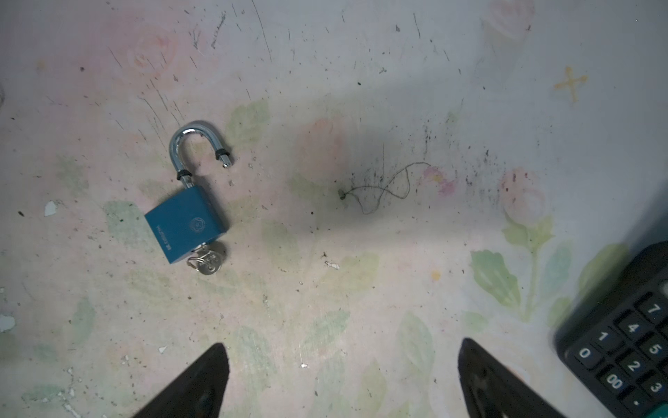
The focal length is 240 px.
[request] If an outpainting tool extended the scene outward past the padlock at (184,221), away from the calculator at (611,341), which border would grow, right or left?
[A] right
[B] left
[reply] [B]
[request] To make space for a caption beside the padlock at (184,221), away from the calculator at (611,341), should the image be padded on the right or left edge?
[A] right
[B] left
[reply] [B]
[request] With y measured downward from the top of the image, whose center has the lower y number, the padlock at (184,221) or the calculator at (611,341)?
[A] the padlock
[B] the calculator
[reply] [A]
